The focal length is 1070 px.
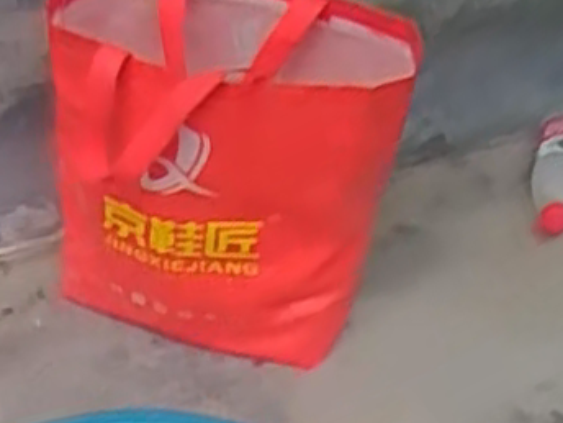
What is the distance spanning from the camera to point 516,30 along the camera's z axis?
1.307 meters

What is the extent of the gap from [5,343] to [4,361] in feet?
0.107

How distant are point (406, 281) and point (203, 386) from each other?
0.258 metres

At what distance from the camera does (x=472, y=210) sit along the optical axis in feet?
4.164

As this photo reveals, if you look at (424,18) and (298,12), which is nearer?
(298,12)

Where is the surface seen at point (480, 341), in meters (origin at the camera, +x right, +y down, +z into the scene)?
(0.188, 0.125, 1.059)

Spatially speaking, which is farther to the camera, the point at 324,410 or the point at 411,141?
the point at 411,141

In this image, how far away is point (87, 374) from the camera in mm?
973

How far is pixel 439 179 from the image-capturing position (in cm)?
129.7

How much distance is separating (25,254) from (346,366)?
343 mm

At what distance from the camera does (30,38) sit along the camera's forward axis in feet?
3.242

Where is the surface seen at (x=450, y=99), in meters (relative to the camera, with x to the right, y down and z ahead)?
(0.198, -0.133, 1.309)

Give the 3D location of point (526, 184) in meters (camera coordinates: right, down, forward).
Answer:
(0.290, -0.032, 1.333)

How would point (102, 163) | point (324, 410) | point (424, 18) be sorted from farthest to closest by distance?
point (424, 18)
point (324, 410)
point (102, 163)

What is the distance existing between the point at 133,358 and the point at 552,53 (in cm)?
66.7

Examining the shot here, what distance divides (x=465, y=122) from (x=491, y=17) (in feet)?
0.422

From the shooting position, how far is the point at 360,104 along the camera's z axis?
2.719ft

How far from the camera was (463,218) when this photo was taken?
123.5 centimetres

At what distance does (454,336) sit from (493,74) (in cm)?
39.5

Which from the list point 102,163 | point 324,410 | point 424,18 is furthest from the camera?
point 424,18

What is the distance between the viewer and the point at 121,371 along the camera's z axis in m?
0.980

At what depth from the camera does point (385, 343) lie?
3.420ft

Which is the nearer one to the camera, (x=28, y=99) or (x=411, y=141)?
(x=28, y=99)
